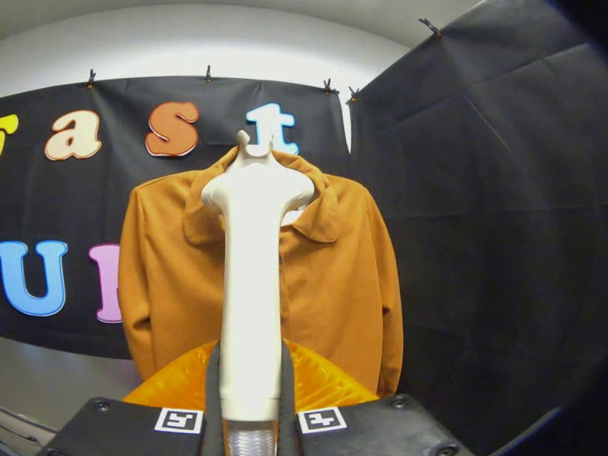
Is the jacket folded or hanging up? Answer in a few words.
Hanging up, not folded
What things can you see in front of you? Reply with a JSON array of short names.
["orange-brown jacket", "long white object in the gripper", "black cloth backdrop", "colorful letters", "clips"]
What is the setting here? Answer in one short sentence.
It is an indoor space with black cloth hung up as a backdrop and colorful letters on part of it.
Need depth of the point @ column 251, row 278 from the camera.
about 13.3 cm
